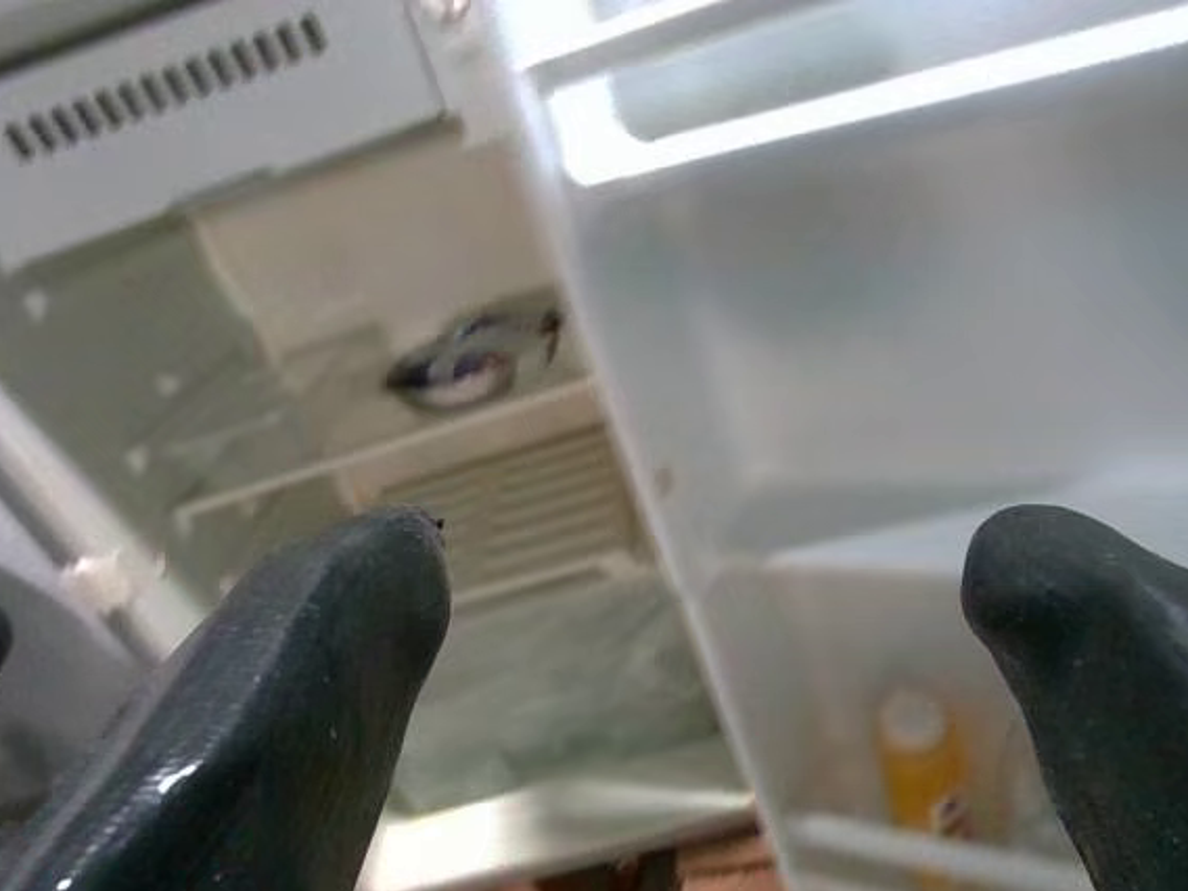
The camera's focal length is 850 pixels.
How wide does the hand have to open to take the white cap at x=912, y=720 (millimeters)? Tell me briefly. To grasp the white cap at x=912, y=720, the gripper must open about 41 millimeters.
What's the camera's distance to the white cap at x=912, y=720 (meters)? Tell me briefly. The depth of the white cap at x=912, y=720 is 0.534 meters.
